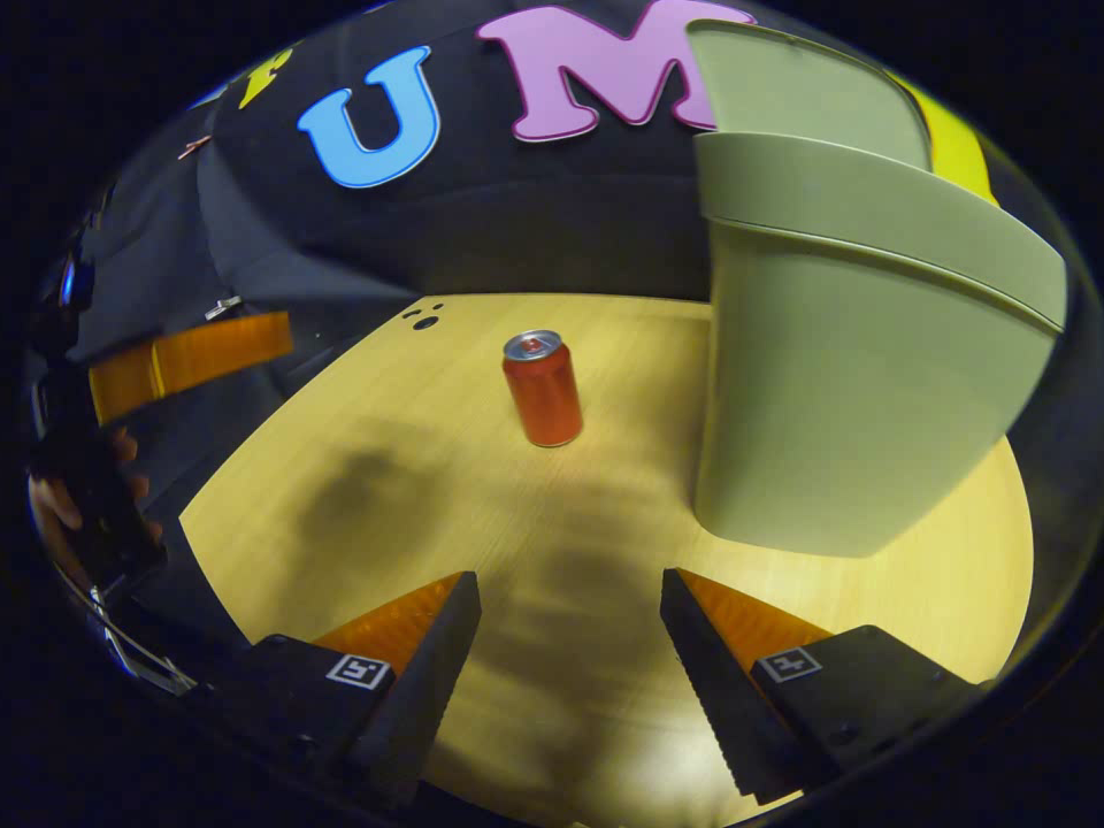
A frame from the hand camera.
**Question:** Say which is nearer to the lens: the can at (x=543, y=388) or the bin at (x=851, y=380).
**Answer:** bin

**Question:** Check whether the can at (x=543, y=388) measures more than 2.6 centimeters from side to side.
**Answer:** yes

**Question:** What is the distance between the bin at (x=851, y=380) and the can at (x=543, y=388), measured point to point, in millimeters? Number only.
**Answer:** 243

